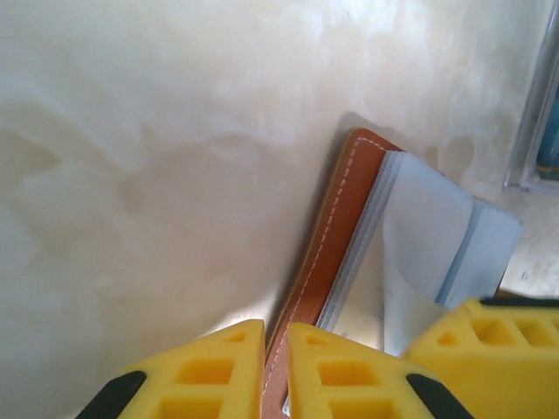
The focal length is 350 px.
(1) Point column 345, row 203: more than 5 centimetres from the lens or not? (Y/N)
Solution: Y
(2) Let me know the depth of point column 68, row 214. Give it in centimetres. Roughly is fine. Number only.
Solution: 7
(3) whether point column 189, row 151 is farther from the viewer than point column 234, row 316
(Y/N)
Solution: N
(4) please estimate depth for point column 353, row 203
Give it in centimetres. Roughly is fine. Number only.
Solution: 11
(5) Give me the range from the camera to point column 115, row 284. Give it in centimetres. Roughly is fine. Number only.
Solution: 8
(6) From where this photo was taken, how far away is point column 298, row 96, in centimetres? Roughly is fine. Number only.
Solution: 9
